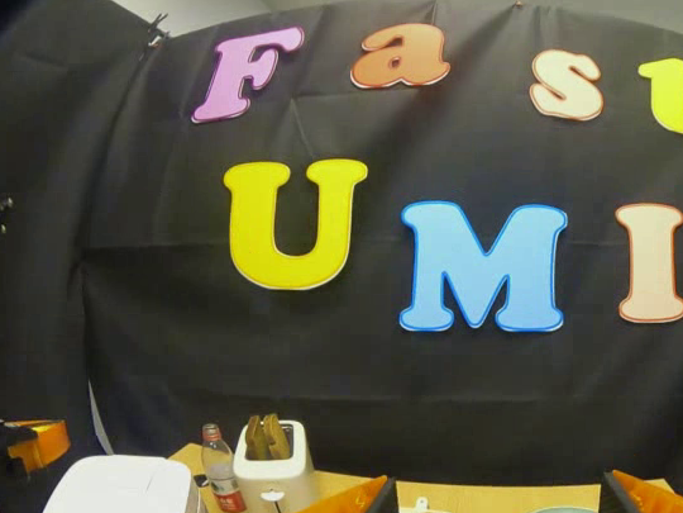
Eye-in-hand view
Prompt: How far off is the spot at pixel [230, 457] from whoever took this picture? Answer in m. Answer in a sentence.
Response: The z-distance from the camera to the spot at pixel [230, 457] is 0.596 m.

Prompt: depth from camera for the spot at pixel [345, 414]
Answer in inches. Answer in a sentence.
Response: The spot at pixel [345, 414] appears at a camera distance of 33.5 in.

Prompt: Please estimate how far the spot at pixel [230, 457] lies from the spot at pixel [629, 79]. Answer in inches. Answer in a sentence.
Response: distance from the spot at pixel [230, 457] to the spot at pixel [629, 79] is roughly 51.9 in

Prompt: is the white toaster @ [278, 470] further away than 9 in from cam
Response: yes

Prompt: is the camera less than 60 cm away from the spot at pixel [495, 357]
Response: no

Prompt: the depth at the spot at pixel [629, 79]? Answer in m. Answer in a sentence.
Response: From where the picture was taken, the spot at pixel [629, 79] is about 0.803 m away.

